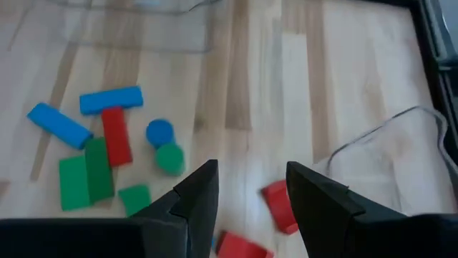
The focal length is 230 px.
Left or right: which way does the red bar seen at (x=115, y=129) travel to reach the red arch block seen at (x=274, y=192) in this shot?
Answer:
Right.
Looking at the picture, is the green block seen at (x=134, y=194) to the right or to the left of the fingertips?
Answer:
Left.
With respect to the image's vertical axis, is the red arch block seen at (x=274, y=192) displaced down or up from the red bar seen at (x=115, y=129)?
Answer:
Down.
